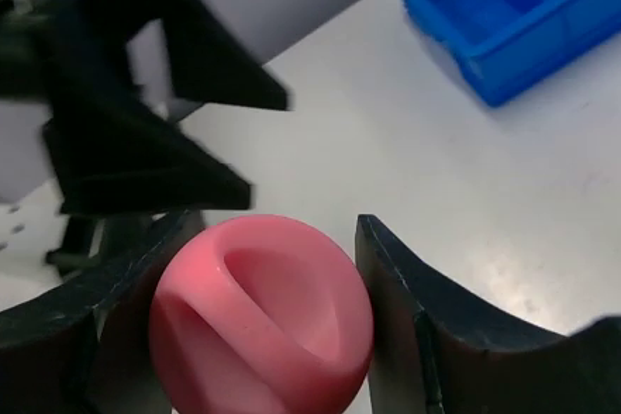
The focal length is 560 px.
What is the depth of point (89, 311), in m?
0.08
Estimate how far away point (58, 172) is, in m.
0.24
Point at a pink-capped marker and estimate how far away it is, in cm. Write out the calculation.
Location: (261, 311)
Edges: (161, 382), (361, 281)
Size in the image = √((361 − 161)² + (382 − 281)²) = 224 px
Real size ≈ 4.0 cm
Distance = focal length × real size / size in the image = 560 × 4.0 / 224 = 10.0 cm
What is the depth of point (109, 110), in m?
0.23
